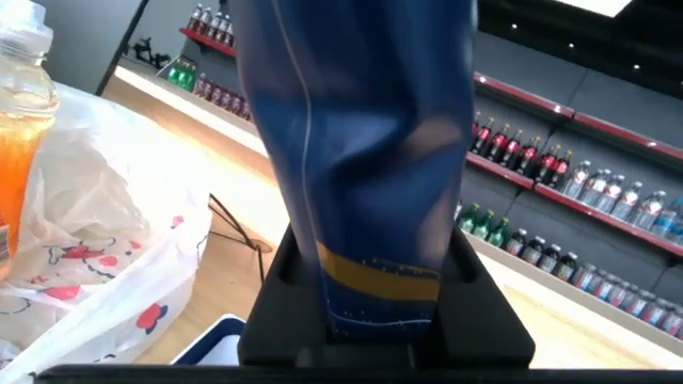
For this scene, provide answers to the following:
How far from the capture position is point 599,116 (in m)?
1.972

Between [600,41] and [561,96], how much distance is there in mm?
345

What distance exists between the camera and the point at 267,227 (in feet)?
2.104

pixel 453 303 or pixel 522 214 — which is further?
pixel 522 214

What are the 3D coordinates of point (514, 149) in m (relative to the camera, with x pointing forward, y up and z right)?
(1.956, 0.246, 0.983)

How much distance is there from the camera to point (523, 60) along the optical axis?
82.86 inches

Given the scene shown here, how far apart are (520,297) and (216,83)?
205.7 cm

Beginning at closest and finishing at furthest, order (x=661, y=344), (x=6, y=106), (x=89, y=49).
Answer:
(x=6, y=106), (x=661, y=344), (x=89, y=49)

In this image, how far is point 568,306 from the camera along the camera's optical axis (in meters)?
0.391

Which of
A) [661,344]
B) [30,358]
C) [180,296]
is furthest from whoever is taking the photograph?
[661,344]

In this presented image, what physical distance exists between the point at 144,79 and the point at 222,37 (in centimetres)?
164.1

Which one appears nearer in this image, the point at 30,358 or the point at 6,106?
the point at 30,358

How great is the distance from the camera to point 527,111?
2002 millimetres

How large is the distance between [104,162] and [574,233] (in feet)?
6.399

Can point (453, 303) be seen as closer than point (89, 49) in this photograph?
Yes

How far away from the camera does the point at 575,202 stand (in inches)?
67.43

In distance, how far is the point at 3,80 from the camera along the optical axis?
9.72 inches

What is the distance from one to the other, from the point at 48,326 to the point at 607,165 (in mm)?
2322

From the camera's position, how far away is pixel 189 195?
1.211ft

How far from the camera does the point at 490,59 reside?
7.085ft

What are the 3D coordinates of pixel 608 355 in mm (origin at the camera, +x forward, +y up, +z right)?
(449, -211, 349)

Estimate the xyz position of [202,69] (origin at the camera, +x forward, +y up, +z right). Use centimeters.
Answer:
(211.9, 75.9, -85.0)

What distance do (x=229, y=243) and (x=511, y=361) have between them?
1.798 feet
